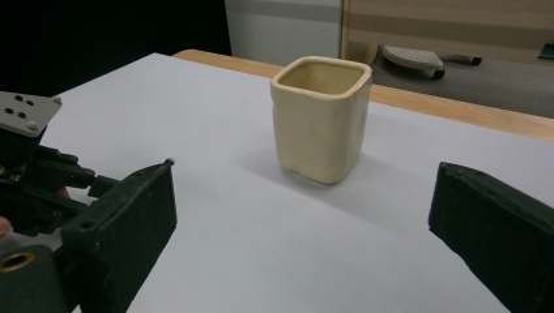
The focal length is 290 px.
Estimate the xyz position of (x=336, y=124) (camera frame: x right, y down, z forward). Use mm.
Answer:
(53, -28, 249)

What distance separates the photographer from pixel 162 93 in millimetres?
509

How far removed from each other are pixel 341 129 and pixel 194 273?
17.8cm

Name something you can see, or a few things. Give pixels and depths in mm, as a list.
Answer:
- cream square-sided cup (320, 118): 248 mm

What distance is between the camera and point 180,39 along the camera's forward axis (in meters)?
1.59

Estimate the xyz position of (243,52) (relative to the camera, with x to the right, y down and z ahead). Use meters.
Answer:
(-0.216, -0.684, 1.874)

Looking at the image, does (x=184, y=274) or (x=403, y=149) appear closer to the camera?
(x=184, y=274)

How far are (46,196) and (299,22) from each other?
154.6 centimetres

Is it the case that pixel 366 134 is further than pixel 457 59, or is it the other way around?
pixel 457 59

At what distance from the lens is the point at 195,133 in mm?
401

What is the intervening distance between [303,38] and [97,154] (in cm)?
142.4

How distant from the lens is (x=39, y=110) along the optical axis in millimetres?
227

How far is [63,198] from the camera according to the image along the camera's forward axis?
236 mm

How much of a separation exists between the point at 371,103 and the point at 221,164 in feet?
0.80

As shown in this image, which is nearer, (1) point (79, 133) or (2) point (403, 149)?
(2) point (403, 149)

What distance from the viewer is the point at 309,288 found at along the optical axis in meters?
0.22

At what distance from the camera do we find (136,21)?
1.36m

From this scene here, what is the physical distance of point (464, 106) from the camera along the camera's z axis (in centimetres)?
43.5
